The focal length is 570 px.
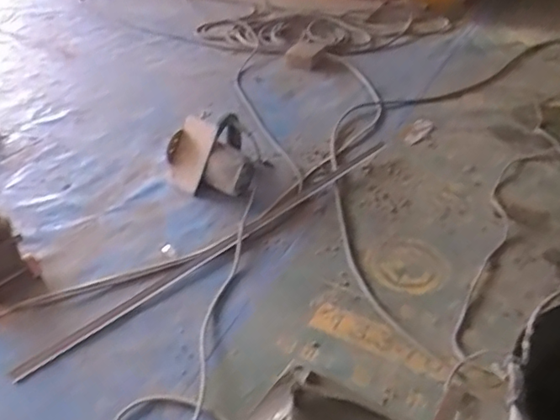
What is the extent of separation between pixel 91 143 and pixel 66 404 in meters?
0.81

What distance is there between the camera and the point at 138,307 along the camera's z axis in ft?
3.48

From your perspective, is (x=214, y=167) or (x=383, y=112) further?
(x=383, y=112)

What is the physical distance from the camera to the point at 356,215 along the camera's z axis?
127.6cm

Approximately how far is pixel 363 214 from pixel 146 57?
1002 millimetres

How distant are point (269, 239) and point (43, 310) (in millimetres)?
449

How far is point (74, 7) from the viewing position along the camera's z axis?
6.872ft

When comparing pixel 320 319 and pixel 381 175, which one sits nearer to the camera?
pixel 320 319

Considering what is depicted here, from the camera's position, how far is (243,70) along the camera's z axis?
1691 mm

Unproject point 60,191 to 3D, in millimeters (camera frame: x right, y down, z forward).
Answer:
(-501, -41, 1310)

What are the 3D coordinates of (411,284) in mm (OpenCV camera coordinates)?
(251, 142, 1090)

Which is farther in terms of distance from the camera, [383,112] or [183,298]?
[383,112]

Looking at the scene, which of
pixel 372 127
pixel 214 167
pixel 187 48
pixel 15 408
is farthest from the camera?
pixel 187 48

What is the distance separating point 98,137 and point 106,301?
628mm

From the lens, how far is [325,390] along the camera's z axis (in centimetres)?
49.8

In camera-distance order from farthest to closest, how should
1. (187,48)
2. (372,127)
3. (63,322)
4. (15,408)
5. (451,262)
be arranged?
(187,48)
(372,127)
(451,262)
(63,322)
(15,408)

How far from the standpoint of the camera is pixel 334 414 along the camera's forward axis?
48.6 cm

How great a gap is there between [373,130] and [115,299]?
753 millimetres

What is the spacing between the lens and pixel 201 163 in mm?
1289

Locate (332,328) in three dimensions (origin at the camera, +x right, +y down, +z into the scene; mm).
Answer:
(94, 212, 1021)

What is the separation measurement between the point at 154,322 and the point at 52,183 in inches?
19.71

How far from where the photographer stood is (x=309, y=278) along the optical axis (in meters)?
1.15

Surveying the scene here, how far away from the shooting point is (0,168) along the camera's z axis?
1.41m
